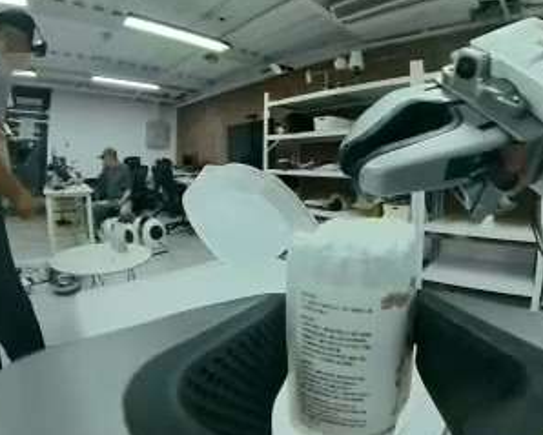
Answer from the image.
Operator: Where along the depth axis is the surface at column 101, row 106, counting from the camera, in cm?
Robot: 567.7
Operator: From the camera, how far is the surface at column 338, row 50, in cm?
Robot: 328.2
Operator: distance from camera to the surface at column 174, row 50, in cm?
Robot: 427.4
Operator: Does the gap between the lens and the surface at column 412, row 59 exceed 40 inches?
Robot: yep
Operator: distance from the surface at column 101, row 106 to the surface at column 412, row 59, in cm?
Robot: 628.4
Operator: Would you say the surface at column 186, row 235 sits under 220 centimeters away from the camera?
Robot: nope
